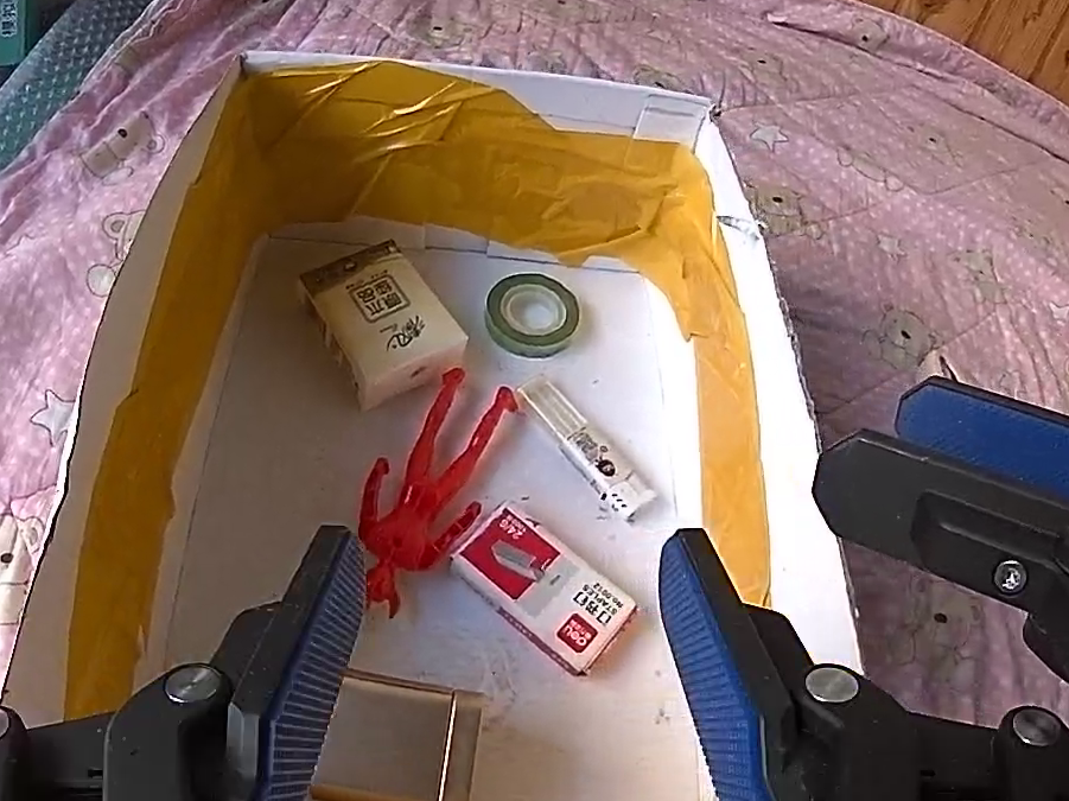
The real-world width of the cream rectangular packet at (381,329) is close to 5.6 centimeters.
The green tape roll at (538,317) measures 4.9 centimeters across.
Measured from the camera, the closer of the slim white tube at (589,465) and the pink bear-print quilt at (986,216) is the slim white tube.
The actual distance between the green tape roll at (538,317) and the red-and-white staple box at (543,604) is close to 15.4 centimeters.
